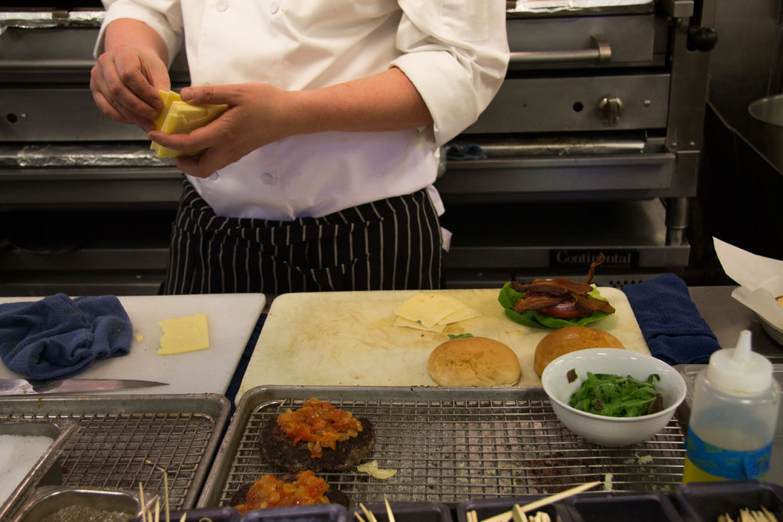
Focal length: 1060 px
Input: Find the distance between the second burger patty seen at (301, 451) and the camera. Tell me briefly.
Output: Depth: 100.0 centimetres.
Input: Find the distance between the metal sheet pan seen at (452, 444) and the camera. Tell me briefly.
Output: Depth: 102.3 centimetres.
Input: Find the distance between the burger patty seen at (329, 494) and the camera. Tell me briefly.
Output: Depth: 95.8 centimetres.
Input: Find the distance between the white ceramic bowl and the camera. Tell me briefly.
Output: Depth: 106.5 centimetres.
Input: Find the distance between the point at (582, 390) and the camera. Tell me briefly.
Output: Depth: 103.8 centimetres.
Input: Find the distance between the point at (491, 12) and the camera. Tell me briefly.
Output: Depth: 132.7 centimetres.
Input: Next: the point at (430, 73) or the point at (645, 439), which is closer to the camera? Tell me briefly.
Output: It's the point at (645, 439).
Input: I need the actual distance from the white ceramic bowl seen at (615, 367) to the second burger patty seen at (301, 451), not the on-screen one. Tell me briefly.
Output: Estimated: 32.4 centimetres.
